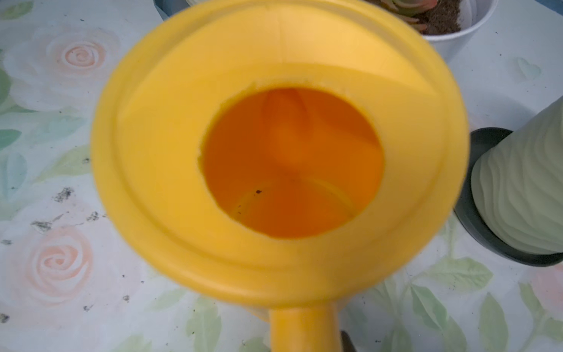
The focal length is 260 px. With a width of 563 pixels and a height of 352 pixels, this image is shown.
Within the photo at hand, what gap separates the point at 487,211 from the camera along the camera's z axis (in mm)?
205

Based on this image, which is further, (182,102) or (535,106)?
(535,106)

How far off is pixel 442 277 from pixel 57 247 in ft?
0.961

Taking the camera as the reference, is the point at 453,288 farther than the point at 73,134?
No

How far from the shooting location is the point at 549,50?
335mm

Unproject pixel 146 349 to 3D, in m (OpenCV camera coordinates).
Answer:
(-0.088, 0.106, 0.169)

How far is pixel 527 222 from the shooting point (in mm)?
177

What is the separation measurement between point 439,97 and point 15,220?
0.883 feet

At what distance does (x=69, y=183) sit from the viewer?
212mm

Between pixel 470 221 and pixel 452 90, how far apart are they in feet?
0.659

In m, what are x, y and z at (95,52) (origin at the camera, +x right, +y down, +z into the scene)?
(-0.172, -0.106, 0.266)

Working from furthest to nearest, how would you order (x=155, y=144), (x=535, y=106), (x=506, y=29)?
1. (x=506, y=29)
2. (x=535, y=106)
3. (x=155, y=144)

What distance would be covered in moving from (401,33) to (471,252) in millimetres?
216

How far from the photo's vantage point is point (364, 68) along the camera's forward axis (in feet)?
0.235

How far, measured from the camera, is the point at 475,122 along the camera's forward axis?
0.271 meters

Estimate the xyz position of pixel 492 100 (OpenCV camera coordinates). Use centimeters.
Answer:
(25.1, -8.3, 28.7)

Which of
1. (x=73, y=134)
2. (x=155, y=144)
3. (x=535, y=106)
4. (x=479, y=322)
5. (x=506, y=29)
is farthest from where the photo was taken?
(x=506, y=29)

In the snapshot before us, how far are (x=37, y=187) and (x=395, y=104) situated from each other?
25.6 centimetres

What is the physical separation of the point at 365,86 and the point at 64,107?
26.8 centimetres

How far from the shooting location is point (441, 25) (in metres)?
0.173

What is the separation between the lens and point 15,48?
0.260m

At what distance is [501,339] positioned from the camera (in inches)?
7.11

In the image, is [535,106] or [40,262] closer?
[40,262]
